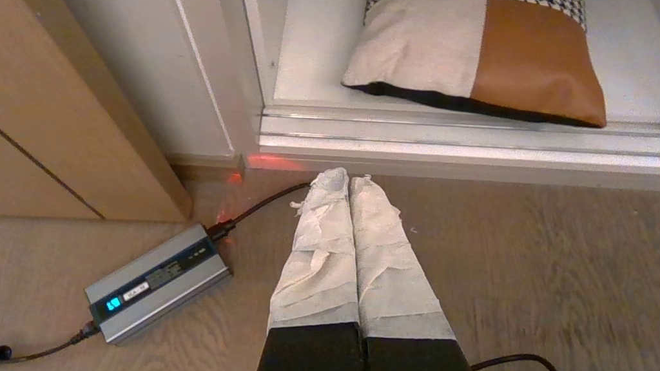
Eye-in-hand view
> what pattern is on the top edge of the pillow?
black and white check-like pattern
> How far do you reckon the grey power adapter at (x=158, y=284) is from the cushion at (x=478, y=49)? Answer in mm. Number only.
631
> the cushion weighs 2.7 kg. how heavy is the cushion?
the cushion weighs 2.7 kg.
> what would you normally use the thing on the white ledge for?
resting or leaning on comfortably
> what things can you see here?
there's a cushion on a white ledge, a grey power adapter with black cables, a wooden panel, a wood-look floor and the gripper's taped fingers.
> For this image, determine the depth of the grey power adapter at (x=158, y=284). Answer in mm. Number only.
640
